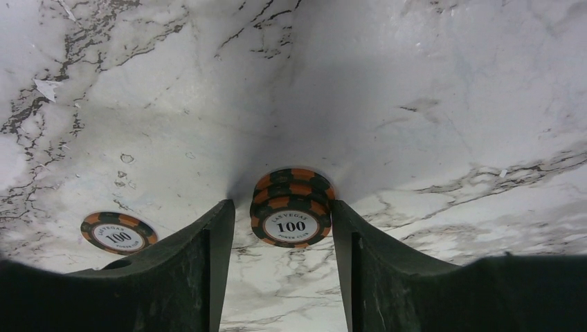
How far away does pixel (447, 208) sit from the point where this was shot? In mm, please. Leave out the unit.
155
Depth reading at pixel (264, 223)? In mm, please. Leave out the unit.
146
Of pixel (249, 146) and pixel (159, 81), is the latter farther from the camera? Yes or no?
no
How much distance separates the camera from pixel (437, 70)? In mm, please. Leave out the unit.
103
